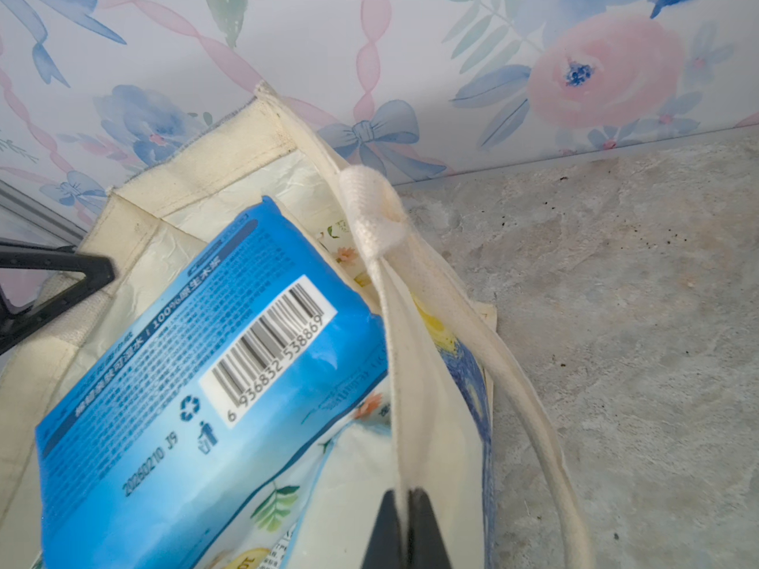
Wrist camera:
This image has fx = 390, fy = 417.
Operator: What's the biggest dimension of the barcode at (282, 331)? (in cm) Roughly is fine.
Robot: 5 cm.
